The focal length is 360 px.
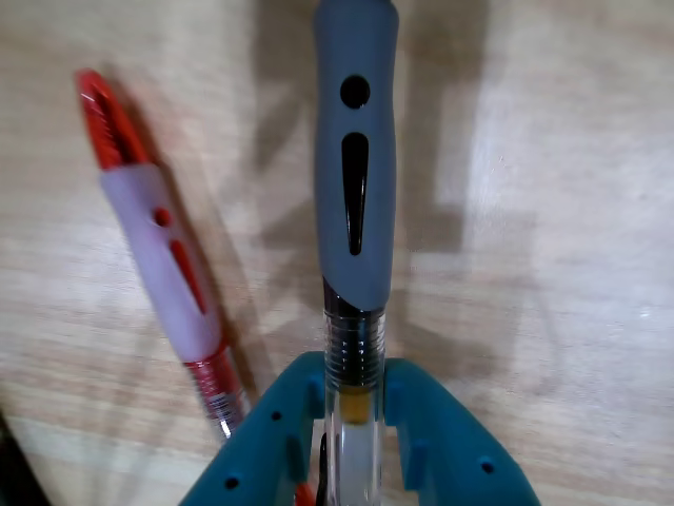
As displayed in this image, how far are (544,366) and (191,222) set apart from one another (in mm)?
138

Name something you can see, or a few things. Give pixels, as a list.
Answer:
- grey rubber grip [355, 190]

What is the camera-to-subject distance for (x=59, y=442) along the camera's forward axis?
0.583 feet

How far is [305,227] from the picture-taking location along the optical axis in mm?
131

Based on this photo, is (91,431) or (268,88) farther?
(91,431)

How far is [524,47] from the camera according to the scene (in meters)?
0.11

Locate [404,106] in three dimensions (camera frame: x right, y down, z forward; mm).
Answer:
(31, -54, 116)

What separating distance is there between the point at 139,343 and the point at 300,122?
0.362 ft

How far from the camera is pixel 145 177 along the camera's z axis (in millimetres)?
122

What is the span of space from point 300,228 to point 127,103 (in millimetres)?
74

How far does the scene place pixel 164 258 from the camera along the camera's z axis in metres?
0.13

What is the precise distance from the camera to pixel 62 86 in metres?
0.13

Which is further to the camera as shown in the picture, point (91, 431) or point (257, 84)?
point (91, 431)

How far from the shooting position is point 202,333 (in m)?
0.14

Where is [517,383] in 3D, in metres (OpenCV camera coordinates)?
(0.077, 0.039, 0.134)

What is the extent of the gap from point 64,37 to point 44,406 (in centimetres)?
15.6

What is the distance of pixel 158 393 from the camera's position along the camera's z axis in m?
0.16
